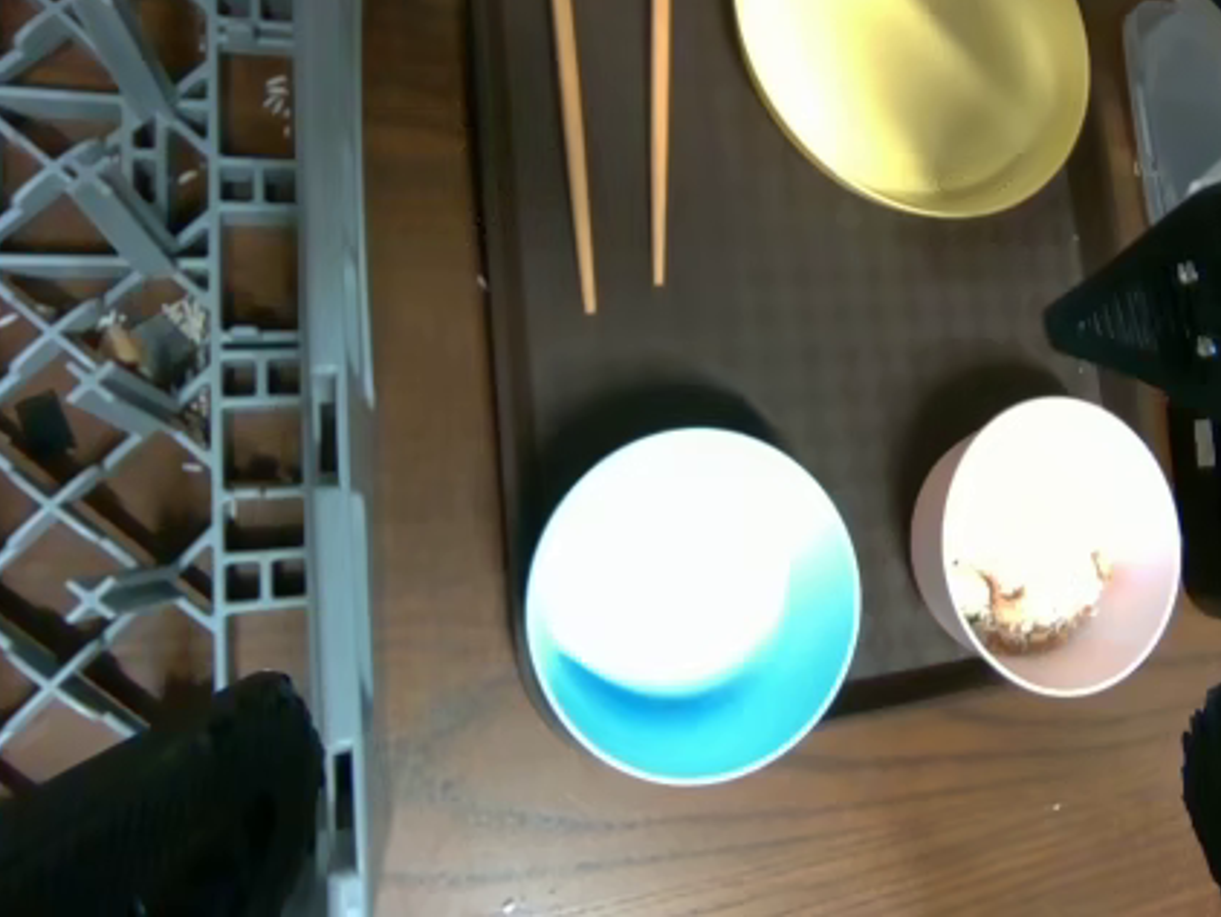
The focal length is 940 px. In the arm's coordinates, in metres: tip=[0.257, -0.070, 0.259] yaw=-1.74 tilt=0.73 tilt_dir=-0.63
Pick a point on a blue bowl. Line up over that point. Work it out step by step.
Blue bowl: pixel (695, 516)
Where the gripper would land: (470, 615)
Gap right in the image ≈ 0.081 m
Gap up in the image ≈ 0.038 m
Image right, in the arm's axes = (cos(yaw), sin(yaw)) = (cos(-1.74), sin(-1.74)) = (-0.168, -0.986)
Image up, in the arm's axes = (-sin(yaw), cos(yaw)) = (0.986, -0.168)
Move = gap right × image right + gap up × image up = 0.081 × (-0.168, -0.986) + 0.038 × (0.986, -0.168) = (0.024, -0.086) m
Goal = tip + move = (0.257, -0.070) + (0.024, -0.086) = (0.281, -0.156) m
Length of the move = √(0.024² + (-0.086)²) = 0.089 m
Lined up to begin with (within 0.02 m)? 0.089 ≥ 0.02, so no
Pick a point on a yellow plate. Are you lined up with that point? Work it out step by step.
Yellow plate: pixel (907, 4)
Where the gripper would land: (470, 615)
Gap right in the image ≈ 0.180 m
Gap up in the image ≈ 0.282 m
Image right, in the arm's axes = (cos(yaw), sin(yaw)) = (cos(-1.74), sin(-1.74)) = (-0.168, -0.986)
Image up, in the arm's axes = (-sin(yaw), cos(yaw)) = (0.986, -0.168)
Move = gap right × image right + gap up × image up = 0.180 × (-0.168, -0.986) + 0.282 × (0.986, -0.168) = (0.248, -0.225) m
Goal = tip + move = (0.257, -0.070) + (0.248, -0.225) = (0.505, -0.295) m
Length of the move = √(0.248² + (-0.225)²) = 0.335 m
Lined up (within 0.02 m)? 0.335 ≥ 0.02, so no
